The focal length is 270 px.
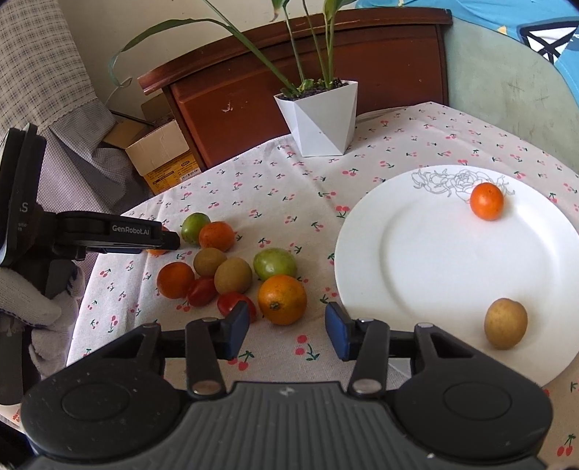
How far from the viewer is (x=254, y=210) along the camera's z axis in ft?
0.916

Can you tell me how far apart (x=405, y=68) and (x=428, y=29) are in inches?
3.57

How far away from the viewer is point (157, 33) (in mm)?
518

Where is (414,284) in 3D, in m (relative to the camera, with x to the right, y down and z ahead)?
(0.080, 0.031, 0.160)

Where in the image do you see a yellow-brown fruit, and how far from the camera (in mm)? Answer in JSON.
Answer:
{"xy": [505, 323], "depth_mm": 99}

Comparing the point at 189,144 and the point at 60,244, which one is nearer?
the point at 60,244

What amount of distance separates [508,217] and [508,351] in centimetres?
11.8

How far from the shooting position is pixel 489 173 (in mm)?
198

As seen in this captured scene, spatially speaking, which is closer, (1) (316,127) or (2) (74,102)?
(1) (316,127)

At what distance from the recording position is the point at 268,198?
28.9cm

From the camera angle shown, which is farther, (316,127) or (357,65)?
(357,65)

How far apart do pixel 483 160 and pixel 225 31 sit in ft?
2.244

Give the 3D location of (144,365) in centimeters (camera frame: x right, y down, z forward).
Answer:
(-3.9, 3.5, 5.9)

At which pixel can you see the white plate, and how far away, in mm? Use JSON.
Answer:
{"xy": [418, 261], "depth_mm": 172}

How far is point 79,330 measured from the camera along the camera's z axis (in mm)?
206

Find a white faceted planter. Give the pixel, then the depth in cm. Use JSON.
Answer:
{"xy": [319, 120], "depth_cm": 28.9}

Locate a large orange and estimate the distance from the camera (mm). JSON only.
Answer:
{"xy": [281, 299], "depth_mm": 158}

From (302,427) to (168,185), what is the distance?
22.11 inches

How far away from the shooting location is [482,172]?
20.2cm

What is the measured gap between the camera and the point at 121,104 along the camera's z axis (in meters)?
0.607

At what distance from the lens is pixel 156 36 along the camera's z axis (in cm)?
52.1
